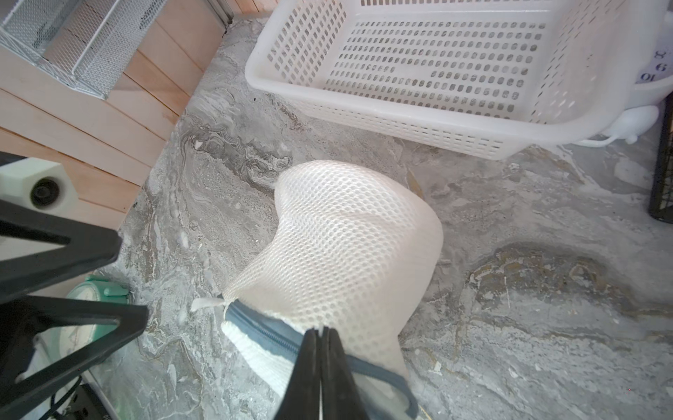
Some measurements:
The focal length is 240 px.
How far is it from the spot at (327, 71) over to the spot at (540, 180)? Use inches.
12.6 inches
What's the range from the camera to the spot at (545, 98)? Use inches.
9.1 inches
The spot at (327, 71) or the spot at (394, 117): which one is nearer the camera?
The spot at (394, 117)
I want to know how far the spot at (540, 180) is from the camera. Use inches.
9.5 inches
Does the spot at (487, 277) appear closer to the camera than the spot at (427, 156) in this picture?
Yes
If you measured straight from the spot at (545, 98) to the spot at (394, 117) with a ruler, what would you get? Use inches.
6.3 inches
